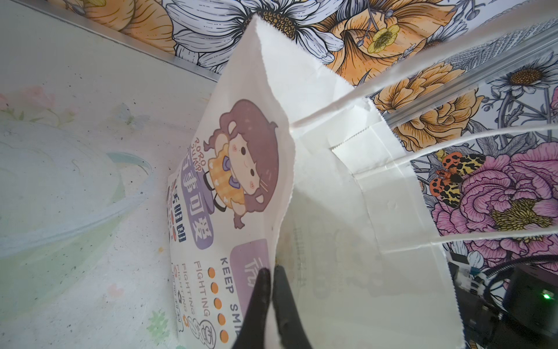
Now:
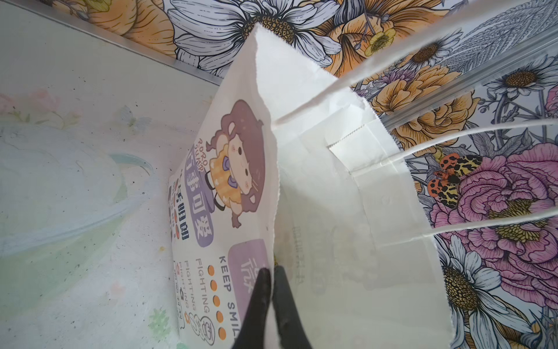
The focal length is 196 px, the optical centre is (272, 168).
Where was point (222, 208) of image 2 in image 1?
[223, 209]
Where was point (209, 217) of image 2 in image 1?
[209, 218]
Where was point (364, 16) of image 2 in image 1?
[367, 11]
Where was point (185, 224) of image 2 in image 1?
[181, 226]
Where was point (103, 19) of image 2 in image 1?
[99, 13]
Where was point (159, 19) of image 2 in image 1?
[158, 14]
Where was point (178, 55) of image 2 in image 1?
[177, 51]
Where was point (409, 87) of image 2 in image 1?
[412, 85]
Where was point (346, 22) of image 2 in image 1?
[349, 17]
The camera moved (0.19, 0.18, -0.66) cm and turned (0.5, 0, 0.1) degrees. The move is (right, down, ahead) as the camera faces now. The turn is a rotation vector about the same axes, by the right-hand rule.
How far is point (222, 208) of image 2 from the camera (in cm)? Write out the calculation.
In image 1: (223, 209)
Lens distortion: small
Corrected for the turn = (223, 209) rotated by (-0.5, 0, -0.1) degrees = (223, 211)
Parallax in y = 211 - 208 = 3 px, too small to triangulate
Depth by eye ≈ 14.7 cm
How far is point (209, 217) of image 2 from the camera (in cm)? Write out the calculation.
In image 1: (209, 218)
Lens distortion: small
Corrected for the turn = (209, 218) rotated by (-0.5, 0, -0.1) degrees = (209, 220)
Parallax in y = 220 - 217 = 3 px, too small to triangulate
Depth by eye ≈ 16.4 cm
